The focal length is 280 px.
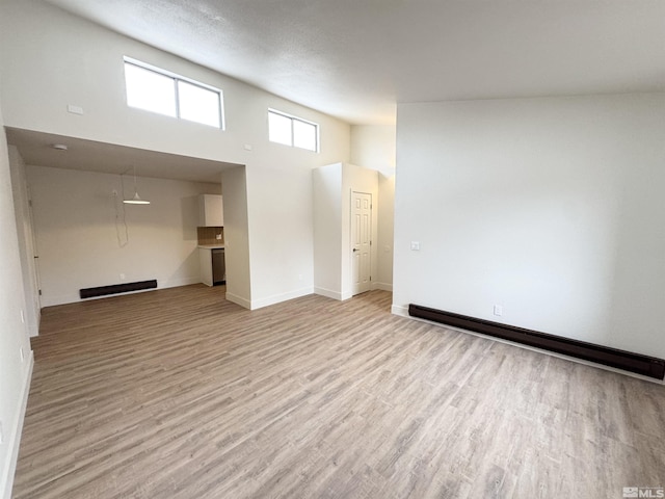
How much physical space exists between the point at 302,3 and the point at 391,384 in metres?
3.50

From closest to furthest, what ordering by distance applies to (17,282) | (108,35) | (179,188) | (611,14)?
1. (611,14)
2. (17,282)
3. (108,35)
4. (179,188)

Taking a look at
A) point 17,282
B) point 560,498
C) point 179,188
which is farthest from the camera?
point 179,188

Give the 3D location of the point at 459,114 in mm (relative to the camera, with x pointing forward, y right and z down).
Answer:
(3900, 1781, -1882)

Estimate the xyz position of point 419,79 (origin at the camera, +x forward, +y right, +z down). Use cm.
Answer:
(343, 107, -209)

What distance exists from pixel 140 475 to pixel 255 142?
4493 mm

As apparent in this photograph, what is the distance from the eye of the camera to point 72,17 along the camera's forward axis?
3076 mm

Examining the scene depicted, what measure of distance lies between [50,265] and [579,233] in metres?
8.40

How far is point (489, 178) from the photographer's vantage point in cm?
373

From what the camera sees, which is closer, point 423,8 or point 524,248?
point 423,8

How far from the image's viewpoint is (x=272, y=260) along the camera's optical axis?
5281 mm

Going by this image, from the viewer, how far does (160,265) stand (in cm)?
655

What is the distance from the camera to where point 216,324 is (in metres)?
4.29

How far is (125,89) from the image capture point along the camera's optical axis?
11.3ft

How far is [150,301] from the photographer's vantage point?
5543 millimetres

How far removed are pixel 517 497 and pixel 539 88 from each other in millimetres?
3857

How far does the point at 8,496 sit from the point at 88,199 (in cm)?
553

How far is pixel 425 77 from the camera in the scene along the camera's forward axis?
3352 millimetres

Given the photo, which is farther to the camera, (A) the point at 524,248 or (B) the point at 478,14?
(A) the point at 524,248

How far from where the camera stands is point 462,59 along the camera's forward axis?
2.84 metres

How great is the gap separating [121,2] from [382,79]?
2868 mm

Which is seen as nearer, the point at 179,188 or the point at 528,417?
the point at 528,417

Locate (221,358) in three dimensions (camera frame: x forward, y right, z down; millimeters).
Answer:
(3273, -1299, 1275)
